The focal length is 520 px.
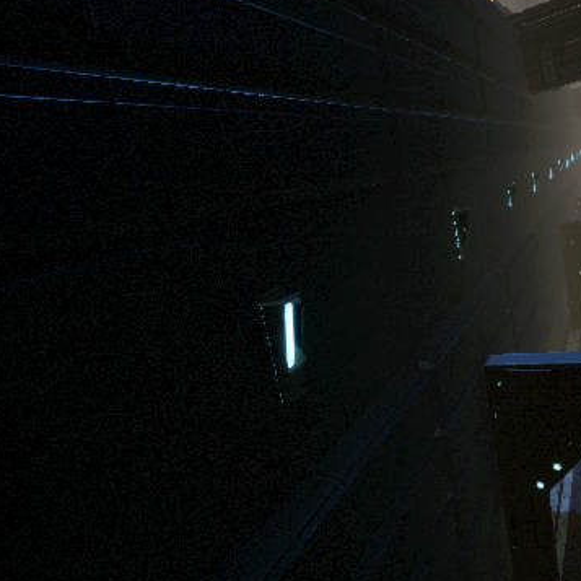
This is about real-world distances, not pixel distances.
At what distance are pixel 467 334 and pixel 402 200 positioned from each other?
2.69 m

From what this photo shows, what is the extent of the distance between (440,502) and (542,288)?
12.9 m

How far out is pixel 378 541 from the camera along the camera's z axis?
4.93 metres

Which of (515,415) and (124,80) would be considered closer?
(124,80)

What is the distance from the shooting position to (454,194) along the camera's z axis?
9.38 meters

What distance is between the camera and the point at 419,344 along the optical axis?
6996 mm

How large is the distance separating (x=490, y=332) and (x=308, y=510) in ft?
22.7

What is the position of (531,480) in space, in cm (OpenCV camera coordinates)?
(423, 340, 929)

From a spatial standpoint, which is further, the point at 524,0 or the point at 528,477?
the point at 524,0

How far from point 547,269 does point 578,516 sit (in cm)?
911

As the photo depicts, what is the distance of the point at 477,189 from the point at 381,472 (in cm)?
767

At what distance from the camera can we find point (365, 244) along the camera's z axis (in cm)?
578

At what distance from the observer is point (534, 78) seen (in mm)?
17261

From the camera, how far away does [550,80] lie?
1718 cm

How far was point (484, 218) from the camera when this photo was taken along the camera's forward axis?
11.3m

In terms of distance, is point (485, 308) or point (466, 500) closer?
point (466, 500)

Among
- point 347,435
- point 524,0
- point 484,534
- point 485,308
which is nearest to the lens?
point 347,435

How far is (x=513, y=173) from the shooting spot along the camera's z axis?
15.3 m

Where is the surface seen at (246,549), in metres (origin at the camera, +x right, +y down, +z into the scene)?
(-0.32, 1.88, 3.62)

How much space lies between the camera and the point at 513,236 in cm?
1442

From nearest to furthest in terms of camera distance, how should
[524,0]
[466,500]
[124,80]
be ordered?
1. [124,80]
2. [466,500]
3. [524,0]

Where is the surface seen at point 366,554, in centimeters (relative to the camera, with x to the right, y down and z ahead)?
(71, 247, 474)

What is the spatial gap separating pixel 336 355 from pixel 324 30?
116 inches
